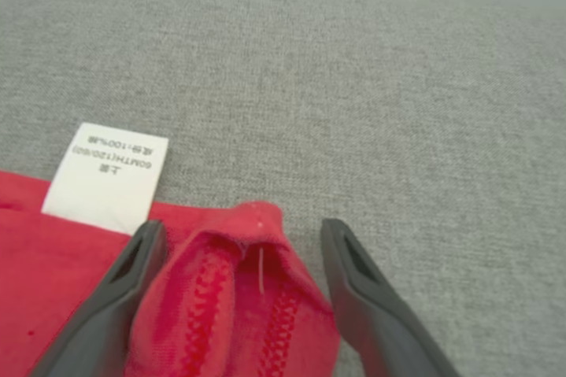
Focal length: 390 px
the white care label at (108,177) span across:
2.8 centimetres.
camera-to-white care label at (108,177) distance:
10.8 centimetres.
